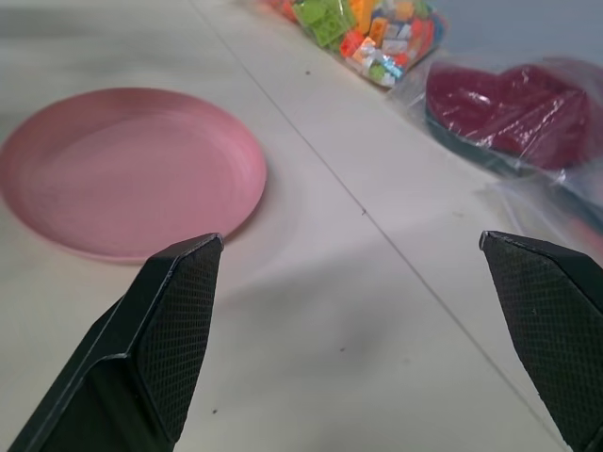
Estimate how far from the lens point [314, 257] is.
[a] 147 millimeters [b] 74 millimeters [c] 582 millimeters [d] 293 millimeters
d

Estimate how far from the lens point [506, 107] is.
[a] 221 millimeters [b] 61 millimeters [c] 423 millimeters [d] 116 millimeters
c

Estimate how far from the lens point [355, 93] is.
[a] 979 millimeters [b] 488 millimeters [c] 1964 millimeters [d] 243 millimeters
b

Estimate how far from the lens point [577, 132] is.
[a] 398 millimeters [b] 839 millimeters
a

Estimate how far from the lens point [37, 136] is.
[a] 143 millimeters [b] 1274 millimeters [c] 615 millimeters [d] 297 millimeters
d

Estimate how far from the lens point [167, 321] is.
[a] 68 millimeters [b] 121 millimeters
a

